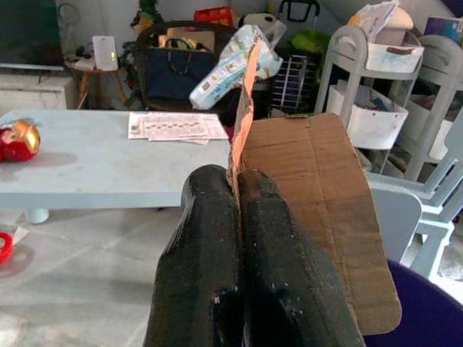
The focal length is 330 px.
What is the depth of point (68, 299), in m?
1.02
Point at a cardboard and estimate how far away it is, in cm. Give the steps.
Pixel: (307, 154)
Edge pixels: (274, 119), (394, 286)
Size in pixels = √((394 - 274)² + (286 - 119)²) = 206 px
Real size ≈ 8.8 cm
Depth = focal length · real size / size in pixels = 330 · 8.8 / 206 = 14.1 cm
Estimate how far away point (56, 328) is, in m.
0.94
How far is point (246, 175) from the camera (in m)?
0.10
